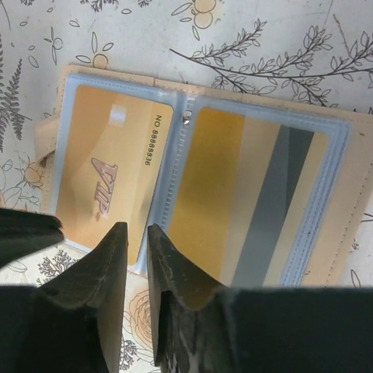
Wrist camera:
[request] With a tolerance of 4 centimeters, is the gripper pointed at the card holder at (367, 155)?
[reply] No.
